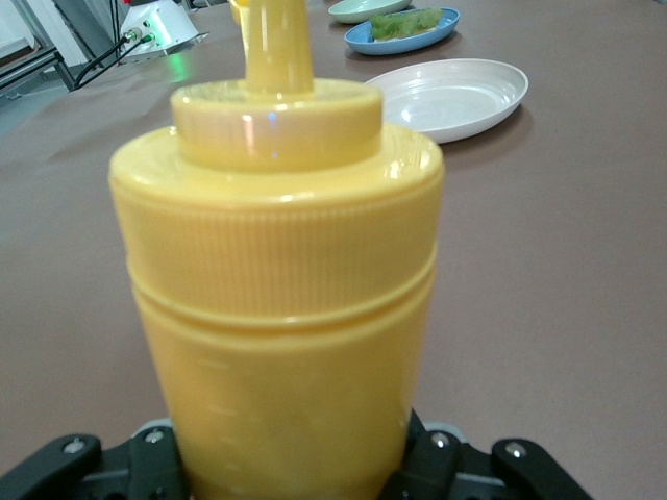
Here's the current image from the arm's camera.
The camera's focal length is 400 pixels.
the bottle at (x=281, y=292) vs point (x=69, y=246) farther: Point (x=69, y=246).
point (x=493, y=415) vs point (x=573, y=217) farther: Point (x=573, y=217).
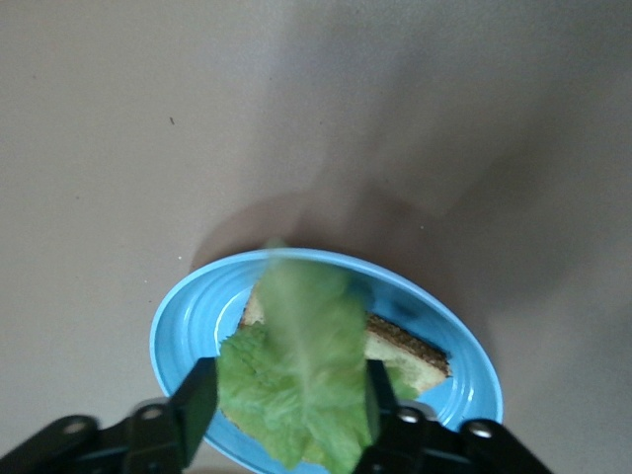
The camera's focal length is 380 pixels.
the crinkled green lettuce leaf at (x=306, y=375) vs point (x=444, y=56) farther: The crinkled green lettuce leaf at (x=306, y=375).
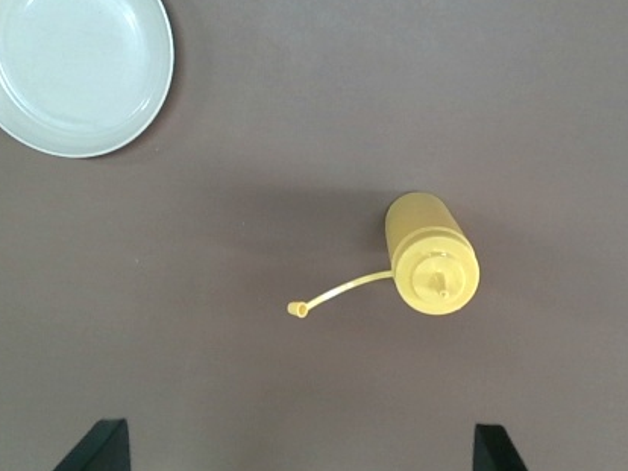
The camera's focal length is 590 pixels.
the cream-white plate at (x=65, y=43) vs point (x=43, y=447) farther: Point (x=43, y=447).
